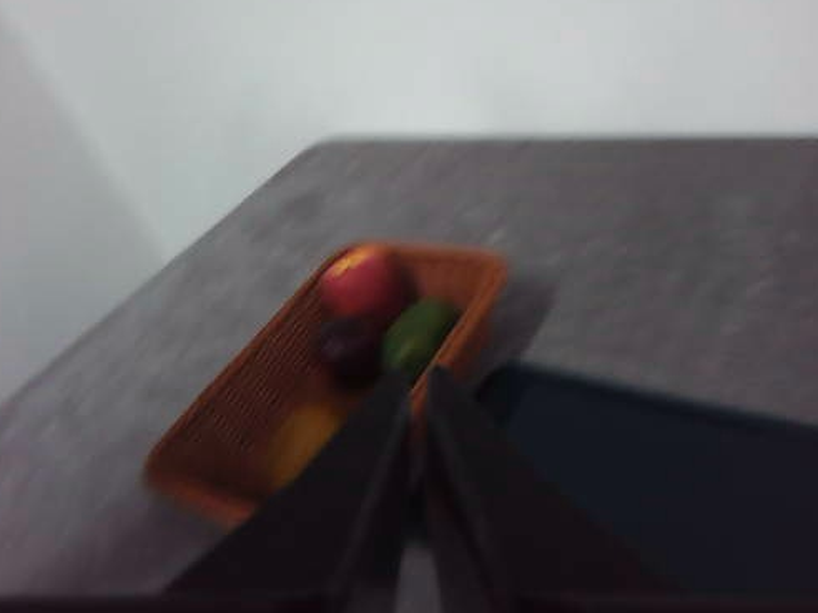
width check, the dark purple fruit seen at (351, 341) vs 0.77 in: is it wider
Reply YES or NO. YES
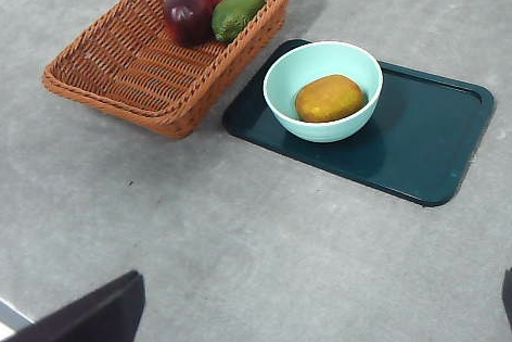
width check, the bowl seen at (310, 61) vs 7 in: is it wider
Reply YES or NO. NO
